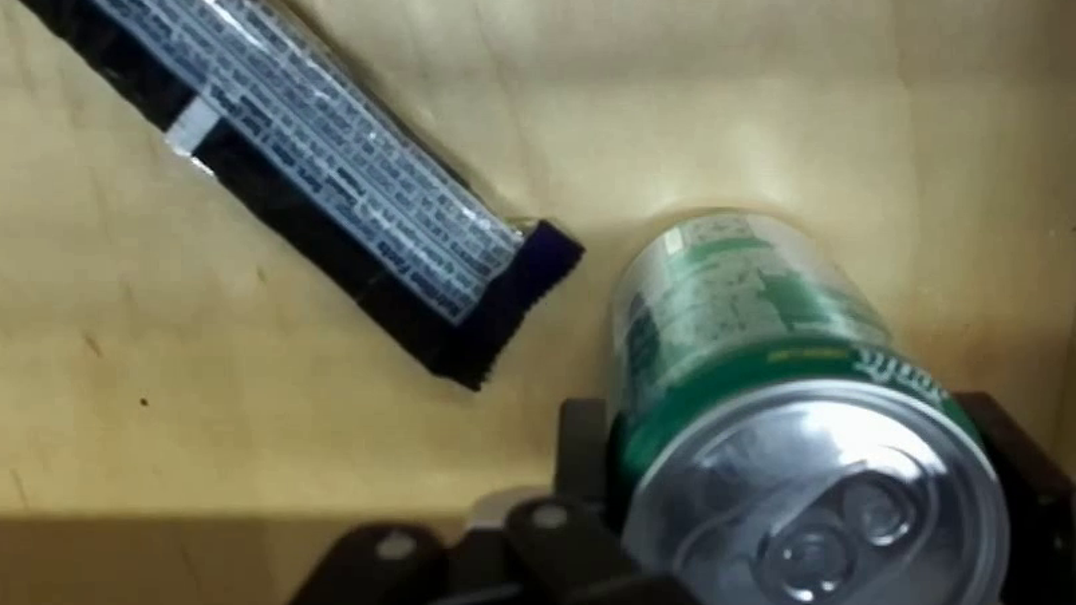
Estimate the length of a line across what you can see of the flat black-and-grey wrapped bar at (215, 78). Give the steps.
Physical size ≈ 3.6 cm
Endpoints: (166, 135), (280, 4)
Size in pixels = √((280 - 166)² + (135 - 4)²) = 174 px
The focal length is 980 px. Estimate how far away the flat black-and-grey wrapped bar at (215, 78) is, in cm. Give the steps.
Depth = focal length × physical size / size in pixels = 980 × 3.6 / 174 = 20.3 cm
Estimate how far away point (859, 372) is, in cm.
13.3
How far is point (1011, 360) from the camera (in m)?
0.238
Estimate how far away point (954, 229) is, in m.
0.226
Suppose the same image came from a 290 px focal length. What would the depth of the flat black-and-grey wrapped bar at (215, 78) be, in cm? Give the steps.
Depth = focal length × physical size / size in pixels = 290 × 3.6 / 174 = 6.0 cm
